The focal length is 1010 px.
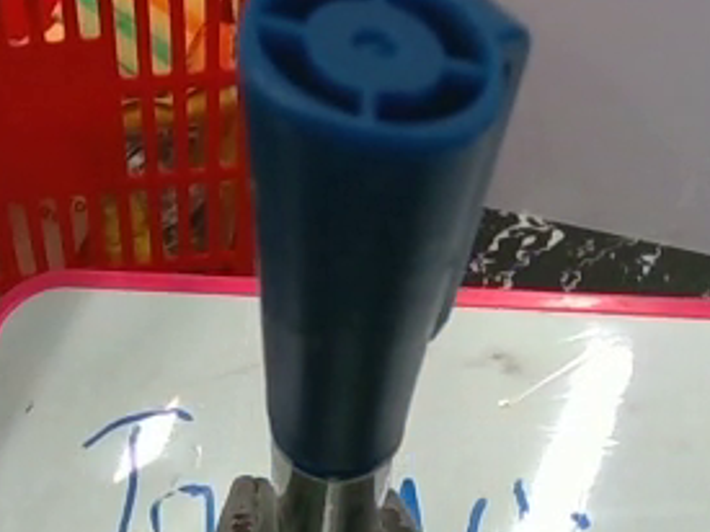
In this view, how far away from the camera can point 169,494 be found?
276mm

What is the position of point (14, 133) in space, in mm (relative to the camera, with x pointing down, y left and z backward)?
(-60, 156, -471)

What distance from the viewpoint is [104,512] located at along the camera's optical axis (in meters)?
0.28

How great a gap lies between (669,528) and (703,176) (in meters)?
0.44

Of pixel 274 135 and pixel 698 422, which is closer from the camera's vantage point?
pixel 274 135

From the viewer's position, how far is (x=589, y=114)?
0.67 meters

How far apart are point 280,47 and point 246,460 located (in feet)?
0.79

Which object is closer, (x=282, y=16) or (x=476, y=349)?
(x=282, y=16)

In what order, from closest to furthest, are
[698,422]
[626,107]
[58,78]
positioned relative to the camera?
[698,422]
[58,78]
[626,107]

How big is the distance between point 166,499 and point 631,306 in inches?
5.55

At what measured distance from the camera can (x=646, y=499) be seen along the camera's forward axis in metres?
0.26

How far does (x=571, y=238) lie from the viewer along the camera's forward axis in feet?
2.27

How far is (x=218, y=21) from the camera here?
465mm

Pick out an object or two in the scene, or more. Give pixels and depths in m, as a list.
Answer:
- blue marker (373, 194): 0.050 m

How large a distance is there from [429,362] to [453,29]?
0.785ft

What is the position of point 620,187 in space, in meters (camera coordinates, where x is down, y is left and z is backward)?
(-0.051, -0.177, -0.685)

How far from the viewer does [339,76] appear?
0.05 meters

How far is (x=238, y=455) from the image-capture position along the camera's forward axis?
0.28 meters
